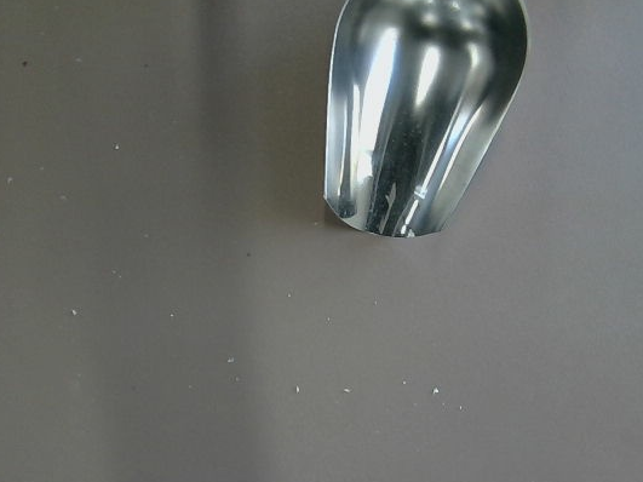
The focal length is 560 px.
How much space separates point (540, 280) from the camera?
324mm

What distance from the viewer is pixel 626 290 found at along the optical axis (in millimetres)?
325

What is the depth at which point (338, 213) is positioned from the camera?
0.31m

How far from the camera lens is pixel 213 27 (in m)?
0.32

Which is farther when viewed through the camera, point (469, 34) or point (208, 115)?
point (208, 115)

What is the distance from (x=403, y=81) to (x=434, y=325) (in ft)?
0.45

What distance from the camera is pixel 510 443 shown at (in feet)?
1.08

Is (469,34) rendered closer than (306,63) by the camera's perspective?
Yes

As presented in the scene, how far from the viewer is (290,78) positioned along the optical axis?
1.046 ft

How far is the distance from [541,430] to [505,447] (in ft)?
0.08

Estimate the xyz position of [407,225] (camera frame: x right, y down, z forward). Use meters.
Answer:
(0.047, -0.008, 0.305)

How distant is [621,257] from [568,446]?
0.377 feet

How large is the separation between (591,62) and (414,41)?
0.11 m

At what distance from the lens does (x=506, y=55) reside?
0.28 metres

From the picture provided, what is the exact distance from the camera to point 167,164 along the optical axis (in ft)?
1.05

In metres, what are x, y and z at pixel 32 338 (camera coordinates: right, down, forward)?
(-0.169, 0.057, 0.325)

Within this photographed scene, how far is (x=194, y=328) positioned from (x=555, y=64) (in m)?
0.26

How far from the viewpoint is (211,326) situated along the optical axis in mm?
325

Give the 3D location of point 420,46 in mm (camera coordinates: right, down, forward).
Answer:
(52, -101, 292)

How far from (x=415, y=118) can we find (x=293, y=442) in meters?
0.20
